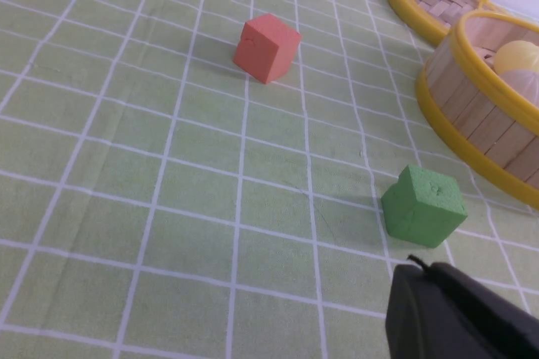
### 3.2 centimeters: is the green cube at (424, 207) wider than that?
Yes.

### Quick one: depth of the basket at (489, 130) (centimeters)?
Approximately 35.7 centimeters.

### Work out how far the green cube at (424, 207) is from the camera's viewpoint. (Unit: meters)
Approximately 0.269 meters.

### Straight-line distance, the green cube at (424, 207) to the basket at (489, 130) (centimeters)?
Approximately 13.5 centimeters.

